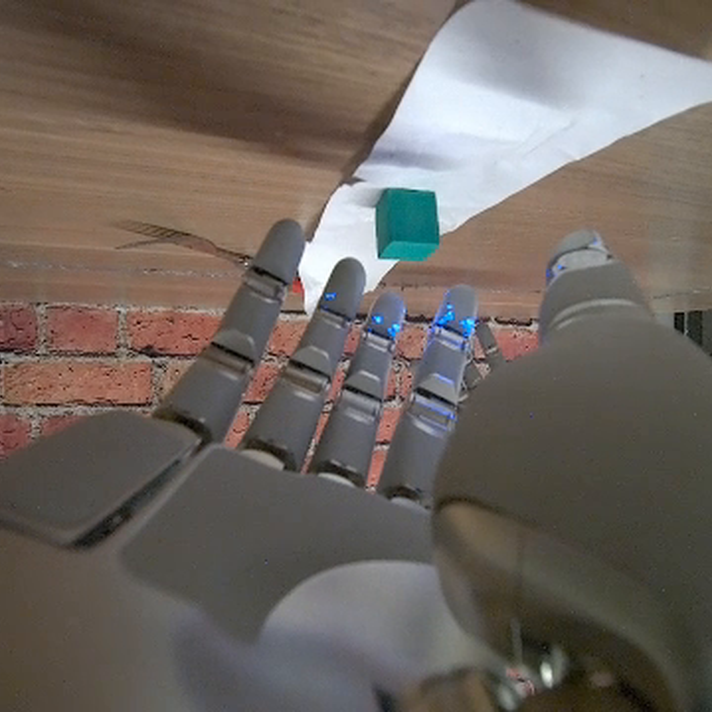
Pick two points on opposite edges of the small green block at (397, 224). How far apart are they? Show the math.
Physical span ≈ 3.1 cm
Endpoints: (376, 224), (438, 224)
Span in the image = 438 - 376 = 62 px
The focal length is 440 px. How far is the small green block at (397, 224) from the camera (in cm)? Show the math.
Distance = focal length × physical span / span in the image = 440 × 3.1 / 62 = 22.0 cm
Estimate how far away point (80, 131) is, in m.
0.164
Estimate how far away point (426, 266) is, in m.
0.390
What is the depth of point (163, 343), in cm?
64.9
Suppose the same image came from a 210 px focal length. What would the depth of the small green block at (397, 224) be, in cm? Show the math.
Distance = focal length × physical span / span in the image = 210 × 3.1 / 62 = 10.5 cm
